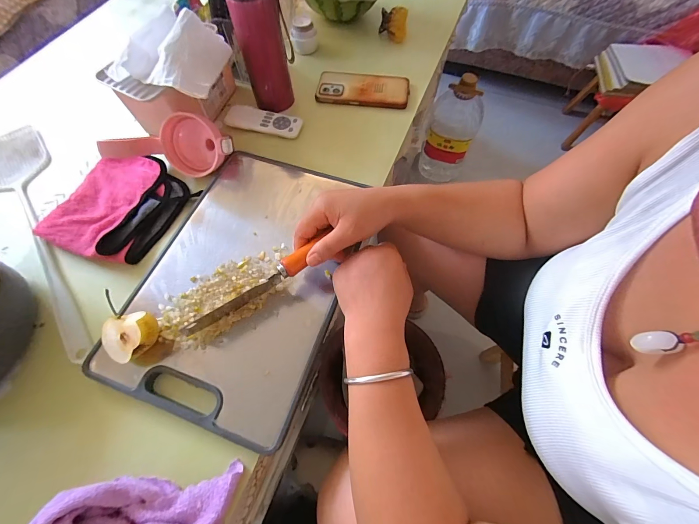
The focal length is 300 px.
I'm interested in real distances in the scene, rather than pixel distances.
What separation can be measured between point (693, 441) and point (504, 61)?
1425mm

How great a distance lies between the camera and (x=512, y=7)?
0.989 m

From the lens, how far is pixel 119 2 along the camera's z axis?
694 mm

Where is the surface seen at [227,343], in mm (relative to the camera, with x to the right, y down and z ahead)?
(-158, 106, 389)

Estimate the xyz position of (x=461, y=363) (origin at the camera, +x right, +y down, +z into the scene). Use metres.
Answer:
(0.346, 0.313, 0.929)

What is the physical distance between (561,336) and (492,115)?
1263 mm

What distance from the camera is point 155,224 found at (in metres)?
0.426

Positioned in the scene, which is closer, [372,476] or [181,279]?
[372,476]

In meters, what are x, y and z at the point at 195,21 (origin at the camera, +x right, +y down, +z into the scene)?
(-0.212, -0.332, 0.415)

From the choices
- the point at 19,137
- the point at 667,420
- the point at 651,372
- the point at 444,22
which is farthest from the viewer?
the point at 444,22

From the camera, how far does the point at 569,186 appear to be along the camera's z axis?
29.8cm

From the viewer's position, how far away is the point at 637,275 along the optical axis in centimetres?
23.5

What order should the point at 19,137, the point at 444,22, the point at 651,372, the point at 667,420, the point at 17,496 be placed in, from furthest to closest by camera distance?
the point at 444,22
the point at 19,137
the point at 17,496
the point at 651,372
the point at 667,420

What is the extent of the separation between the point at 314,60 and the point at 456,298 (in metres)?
0.521

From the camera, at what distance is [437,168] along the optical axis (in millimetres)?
1021

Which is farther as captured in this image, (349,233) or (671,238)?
(349,233)

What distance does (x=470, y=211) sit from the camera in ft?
1.171

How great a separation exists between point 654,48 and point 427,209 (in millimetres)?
1202

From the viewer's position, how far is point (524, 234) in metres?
0.367

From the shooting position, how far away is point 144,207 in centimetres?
42.6

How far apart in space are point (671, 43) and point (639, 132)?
115.9 cm

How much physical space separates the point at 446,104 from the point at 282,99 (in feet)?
1.913
